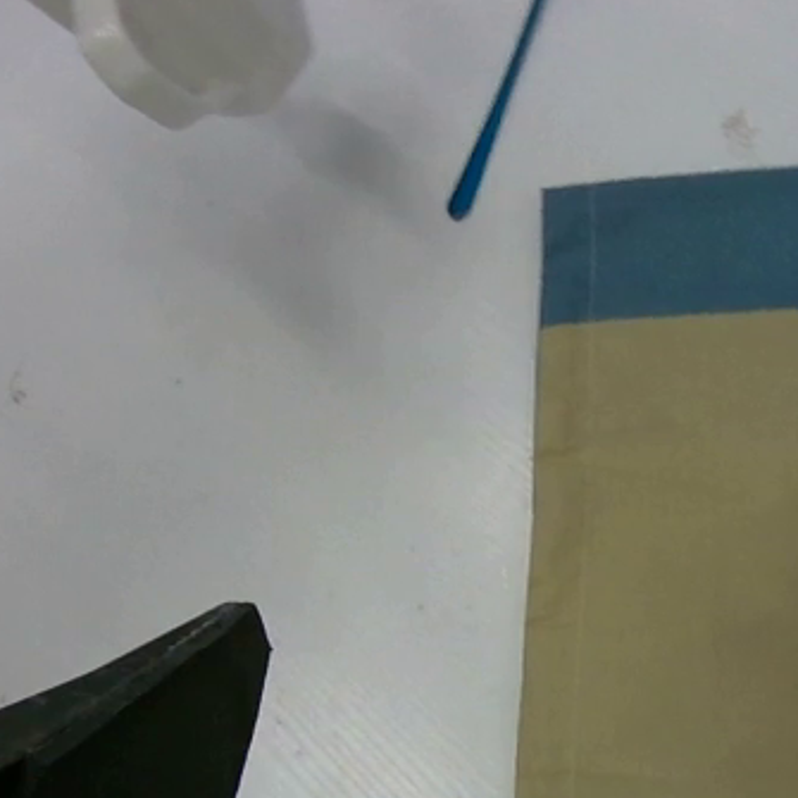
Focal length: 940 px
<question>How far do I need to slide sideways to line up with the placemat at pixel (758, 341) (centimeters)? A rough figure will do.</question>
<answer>Right 9 centimeters</answer>
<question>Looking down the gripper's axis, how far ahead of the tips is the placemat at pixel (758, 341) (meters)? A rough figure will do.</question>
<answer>Approx. 0.21 meters</answer>
